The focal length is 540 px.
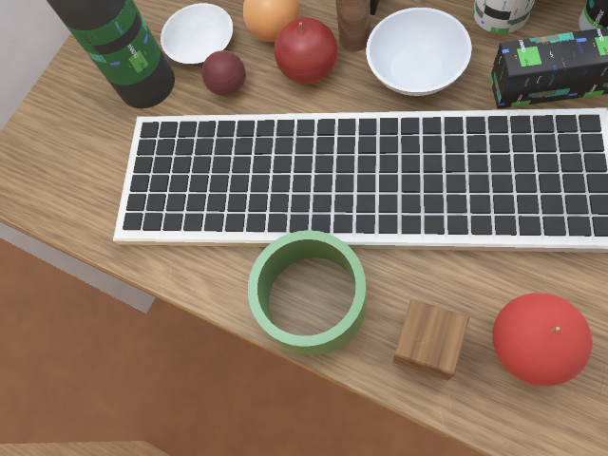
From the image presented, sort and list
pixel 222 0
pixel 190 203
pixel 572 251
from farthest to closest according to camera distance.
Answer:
pixel 222 0 > pixel 190 203 > pixel 572 251

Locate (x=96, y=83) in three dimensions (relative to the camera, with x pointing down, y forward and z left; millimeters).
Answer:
(-153, 573, 219)

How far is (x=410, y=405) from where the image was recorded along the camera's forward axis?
16.54 inches

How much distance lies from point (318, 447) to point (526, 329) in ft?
3.064

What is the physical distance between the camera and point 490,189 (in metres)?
0.459

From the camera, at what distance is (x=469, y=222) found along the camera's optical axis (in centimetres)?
45.1

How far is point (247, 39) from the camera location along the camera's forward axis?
56.7 centimetres

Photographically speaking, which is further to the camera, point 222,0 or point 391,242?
point 222,0

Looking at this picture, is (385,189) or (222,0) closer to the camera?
(385,189)

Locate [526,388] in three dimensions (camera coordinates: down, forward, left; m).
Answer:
(0.122, 0.414, -0.170)

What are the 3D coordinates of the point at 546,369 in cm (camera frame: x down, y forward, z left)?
(9.6, 36.8, -16.4)

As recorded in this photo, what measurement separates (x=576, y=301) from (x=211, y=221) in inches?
12.14

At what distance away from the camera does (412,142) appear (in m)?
0.481

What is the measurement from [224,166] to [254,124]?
0.050 metres

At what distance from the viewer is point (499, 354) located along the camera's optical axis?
1.290ft

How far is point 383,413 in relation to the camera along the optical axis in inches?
47.57

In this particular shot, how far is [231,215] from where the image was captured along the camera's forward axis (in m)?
0.479

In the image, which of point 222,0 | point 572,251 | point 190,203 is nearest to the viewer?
point 572,251

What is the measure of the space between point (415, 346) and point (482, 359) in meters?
0.069

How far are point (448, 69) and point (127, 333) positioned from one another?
3.598 feet

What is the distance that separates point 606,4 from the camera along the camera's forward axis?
18.71 inches

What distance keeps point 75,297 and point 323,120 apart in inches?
44.24
